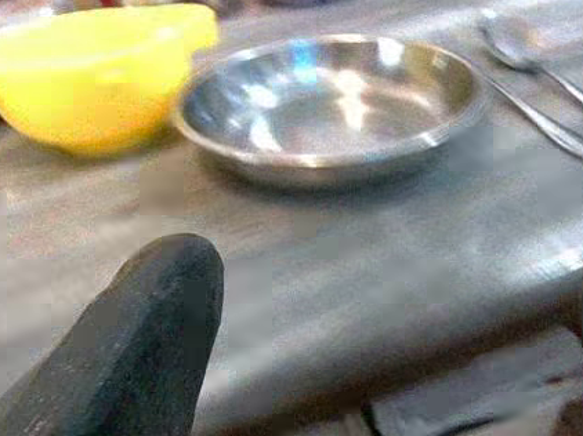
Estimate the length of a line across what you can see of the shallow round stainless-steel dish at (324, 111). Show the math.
Physical size ≈ 15.1 cm
Edges: (177, 126), (485, 96)
Size in pixels = √((485 - 177)² + (126 - 96)²) = 309 px
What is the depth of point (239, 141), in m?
0.294
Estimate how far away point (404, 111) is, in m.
0.308
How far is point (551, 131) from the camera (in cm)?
29.4
